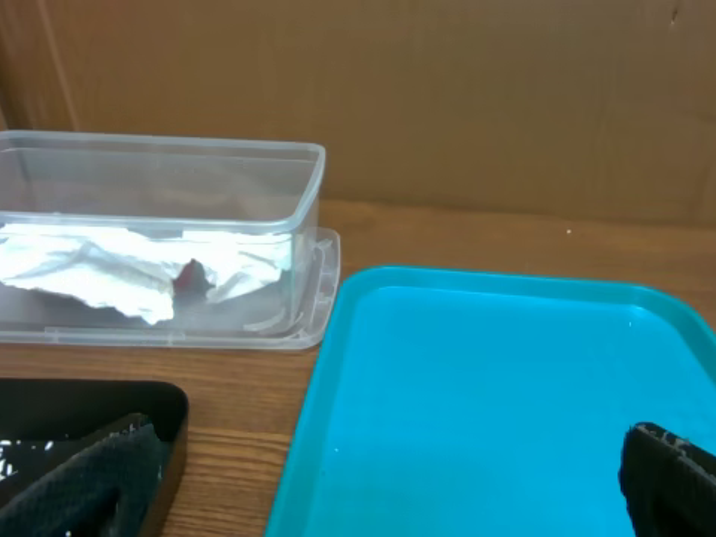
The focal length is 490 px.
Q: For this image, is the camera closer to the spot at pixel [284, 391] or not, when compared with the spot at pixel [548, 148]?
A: Yes.
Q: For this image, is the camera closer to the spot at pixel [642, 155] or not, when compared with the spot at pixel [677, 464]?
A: No.
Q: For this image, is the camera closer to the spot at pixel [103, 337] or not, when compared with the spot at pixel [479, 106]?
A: Yes.
